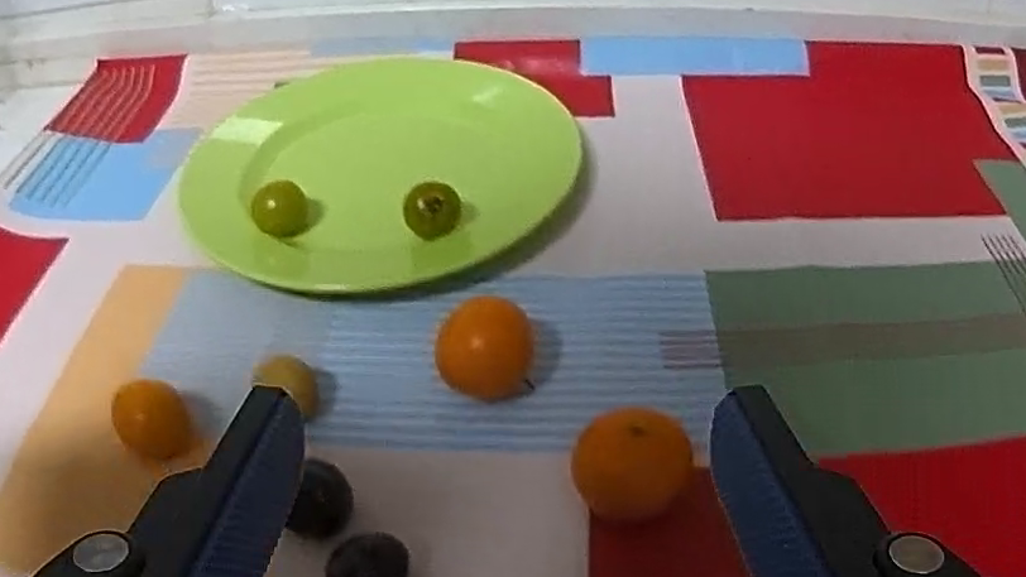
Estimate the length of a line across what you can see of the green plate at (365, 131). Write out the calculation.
Real span: about 21.6 cm
Edges: (180, 212), (580, 138)
Span in pixels = sqrt((580 - 180)^2 + (212 - 138)^2) = 407 px
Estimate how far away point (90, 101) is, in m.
0.513
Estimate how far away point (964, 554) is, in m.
0.220
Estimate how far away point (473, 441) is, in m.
0.283
